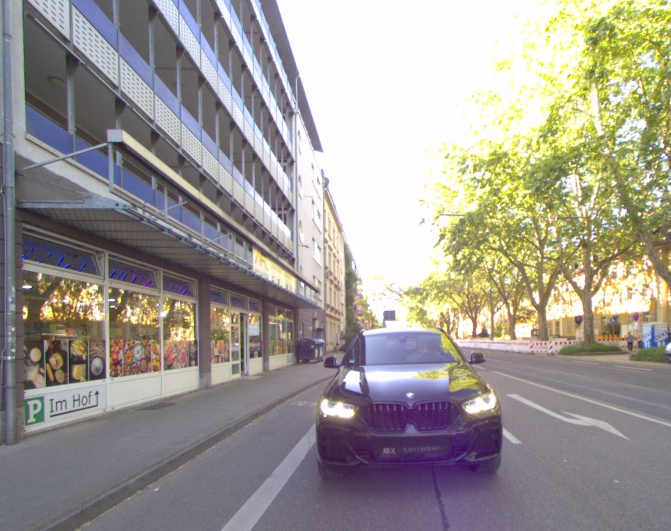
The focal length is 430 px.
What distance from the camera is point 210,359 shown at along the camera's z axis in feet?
42.7

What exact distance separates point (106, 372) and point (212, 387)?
4.91 m

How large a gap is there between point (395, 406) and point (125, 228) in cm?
496

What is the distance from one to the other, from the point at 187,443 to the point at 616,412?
8.10 metres

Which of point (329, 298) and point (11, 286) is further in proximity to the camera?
point (329, 298)

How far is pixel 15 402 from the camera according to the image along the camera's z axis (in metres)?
6.39

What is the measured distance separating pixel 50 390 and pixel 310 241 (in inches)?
945

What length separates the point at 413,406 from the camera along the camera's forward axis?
3877 mm

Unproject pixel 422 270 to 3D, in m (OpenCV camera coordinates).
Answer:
(15.64, 0.83, 74.14)

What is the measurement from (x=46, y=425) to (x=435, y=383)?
595 cm

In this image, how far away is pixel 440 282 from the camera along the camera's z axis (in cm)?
7268

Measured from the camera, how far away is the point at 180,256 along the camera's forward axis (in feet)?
30.7

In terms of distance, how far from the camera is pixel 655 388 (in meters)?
10.6

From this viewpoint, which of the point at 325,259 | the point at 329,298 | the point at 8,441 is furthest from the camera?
the point at 329,298

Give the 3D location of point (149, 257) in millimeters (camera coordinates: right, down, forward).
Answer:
(-3634, -84, 9721)

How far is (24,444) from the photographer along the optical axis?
650 centimetres

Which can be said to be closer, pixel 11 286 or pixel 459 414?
pixel 459 414

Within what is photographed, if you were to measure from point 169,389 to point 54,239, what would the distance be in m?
4.51

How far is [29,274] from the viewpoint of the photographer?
7143 millimetres

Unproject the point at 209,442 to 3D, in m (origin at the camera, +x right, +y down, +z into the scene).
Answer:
(-1.90, 2.75, 6.76)

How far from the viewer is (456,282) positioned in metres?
64.5

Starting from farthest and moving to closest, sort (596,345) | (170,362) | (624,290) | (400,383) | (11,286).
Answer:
1. (624,290)
2. (596,345)
3. (170,362)
4. (11,286)
5. (400,383)

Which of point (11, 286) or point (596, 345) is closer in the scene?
point (11, 286)
